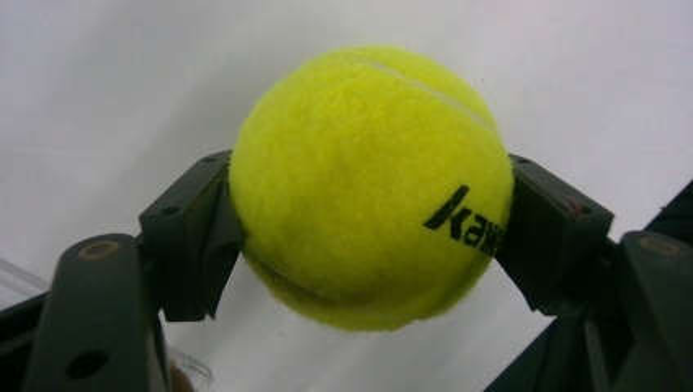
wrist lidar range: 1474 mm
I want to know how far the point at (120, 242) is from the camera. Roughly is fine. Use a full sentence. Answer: Looking through the camera, the point at (120, 242) is about 7 cm away.
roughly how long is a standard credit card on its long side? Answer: A standard credit card is about 85.6 mm long.
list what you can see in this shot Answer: A yellow tennis ball, dark gripper fingers, a white surface, some clear plastic at the lower left and something black at the right.
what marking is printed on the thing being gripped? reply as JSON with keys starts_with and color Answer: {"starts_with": "ka", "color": "black"}
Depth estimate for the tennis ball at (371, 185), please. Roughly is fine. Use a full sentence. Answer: The tennis ball at (371, 185) is at a depth of 5 cm.
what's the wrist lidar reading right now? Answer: The wrist lidar reads 1474 mm.
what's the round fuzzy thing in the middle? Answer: It's a tennis ball.
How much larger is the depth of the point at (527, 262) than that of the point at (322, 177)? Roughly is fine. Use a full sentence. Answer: The extra depth of the point at (527, 262) over the point at (322, 177) is 3 cm.
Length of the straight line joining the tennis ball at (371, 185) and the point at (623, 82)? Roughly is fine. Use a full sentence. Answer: distance from the tennis ball at (371, 185) to the point at (623, 82) is roughly 17 cm
